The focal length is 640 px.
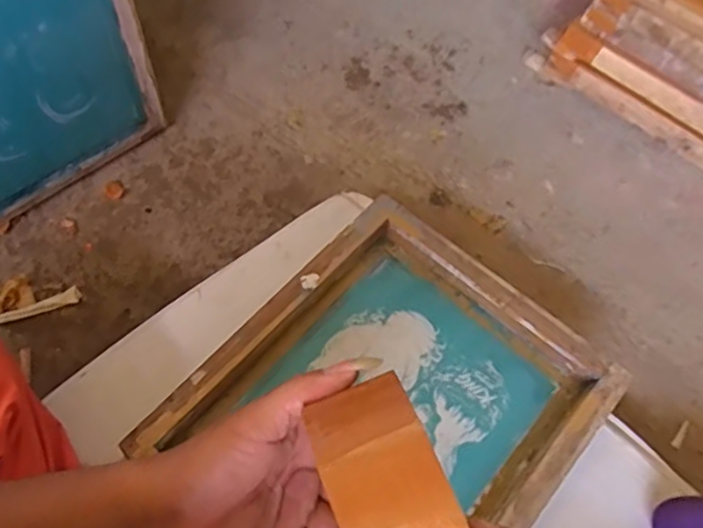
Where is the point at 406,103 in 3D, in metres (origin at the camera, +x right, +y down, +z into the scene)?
(0.079, -0.259, 1.055)

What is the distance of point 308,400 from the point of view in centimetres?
31.6

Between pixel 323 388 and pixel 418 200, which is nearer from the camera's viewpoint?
pixel 323 388

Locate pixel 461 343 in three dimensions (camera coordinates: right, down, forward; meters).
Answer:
(0.123, 0.095, 0.792)

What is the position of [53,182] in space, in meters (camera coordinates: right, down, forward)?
(-0.426, -0.115, 0.843)

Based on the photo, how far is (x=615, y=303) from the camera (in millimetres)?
945

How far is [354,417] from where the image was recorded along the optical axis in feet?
1.004

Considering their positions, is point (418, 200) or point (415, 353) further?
point (418, 200)

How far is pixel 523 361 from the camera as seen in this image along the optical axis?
0.797 meters

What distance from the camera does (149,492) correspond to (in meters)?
0.318

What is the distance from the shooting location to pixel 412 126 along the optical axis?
1034mm

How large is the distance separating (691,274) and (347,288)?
49.9 centimetres

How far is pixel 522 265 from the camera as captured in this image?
946mm

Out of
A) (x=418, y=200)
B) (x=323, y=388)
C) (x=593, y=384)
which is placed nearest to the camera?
(x=323, y=388)

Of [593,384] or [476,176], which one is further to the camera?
[476,176]

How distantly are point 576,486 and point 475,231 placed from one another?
1.198ft

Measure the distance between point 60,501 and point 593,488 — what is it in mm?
596

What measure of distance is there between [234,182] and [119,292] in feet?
0.790

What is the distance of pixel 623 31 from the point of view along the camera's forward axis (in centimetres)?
100.7

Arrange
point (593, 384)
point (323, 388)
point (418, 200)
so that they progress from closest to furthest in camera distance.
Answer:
point (323, 388)
point (593, 384)
point (418, 200)

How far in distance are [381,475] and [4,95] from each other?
2.264 feet

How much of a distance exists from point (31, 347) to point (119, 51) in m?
0.410

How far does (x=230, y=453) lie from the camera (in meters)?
0.314
